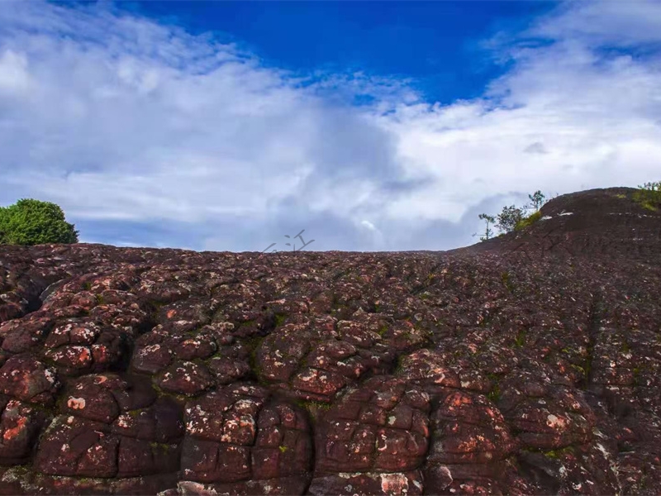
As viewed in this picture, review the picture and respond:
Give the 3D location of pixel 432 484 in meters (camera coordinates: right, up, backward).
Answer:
(1.71, -3.97, -9.01)

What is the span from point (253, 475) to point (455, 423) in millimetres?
3699

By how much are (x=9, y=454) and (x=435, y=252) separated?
1040 inches

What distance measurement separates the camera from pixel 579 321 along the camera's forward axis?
55.2 ft

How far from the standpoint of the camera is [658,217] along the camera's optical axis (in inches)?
1526

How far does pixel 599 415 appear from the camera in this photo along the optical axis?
1255cm

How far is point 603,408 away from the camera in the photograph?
42.6ft

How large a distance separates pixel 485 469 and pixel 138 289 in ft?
28.6

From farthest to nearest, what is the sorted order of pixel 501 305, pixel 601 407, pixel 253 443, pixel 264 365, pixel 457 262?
pixel 457 262, pixel 501 305, pixel 601 407, pixel 264 365, pixel 253 443

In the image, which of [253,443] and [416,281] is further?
[416,281]

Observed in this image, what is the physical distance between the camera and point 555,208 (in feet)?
145

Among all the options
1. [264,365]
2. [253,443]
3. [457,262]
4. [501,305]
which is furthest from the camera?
[457,262]

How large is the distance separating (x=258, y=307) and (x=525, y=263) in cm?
1714

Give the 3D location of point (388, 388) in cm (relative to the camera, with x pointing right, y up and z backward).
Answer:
(110, -266, -1012)

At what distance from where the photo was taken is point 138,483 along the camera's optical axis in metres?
8.52

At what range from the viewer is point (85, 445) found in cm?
855

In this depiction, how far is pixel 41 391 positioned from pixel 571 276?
20.4 m

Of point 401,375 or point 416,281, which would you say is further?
point 416,281

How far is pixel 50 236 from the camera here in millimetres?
24628

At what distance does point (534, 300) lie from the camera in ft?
59.3

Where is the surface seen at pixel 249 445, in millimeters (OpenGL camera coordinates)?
(-1349, -3315, -8977)

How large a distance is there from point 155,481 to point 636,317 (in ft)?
51.1

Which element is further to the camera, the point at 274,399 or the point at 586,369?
the point at 586,369
